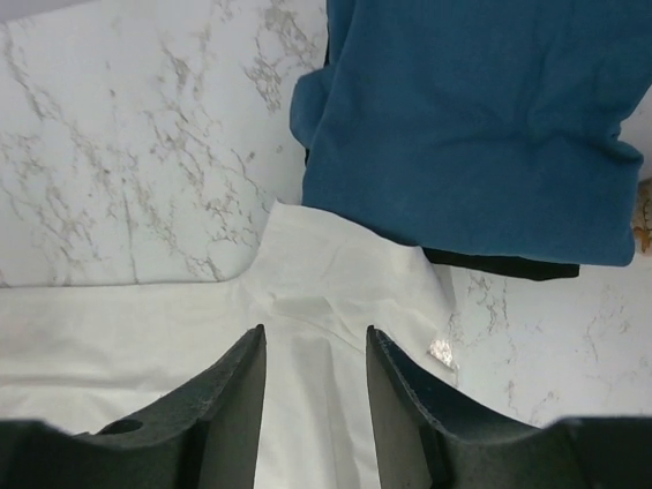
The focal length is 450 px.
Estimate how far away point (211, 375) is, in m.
0.103
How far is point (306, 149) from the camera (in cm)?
35.0
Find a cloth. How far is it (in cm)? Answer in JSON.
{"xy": [457, 123], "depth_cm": 30.3}
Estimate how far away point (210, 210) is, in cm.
40.2
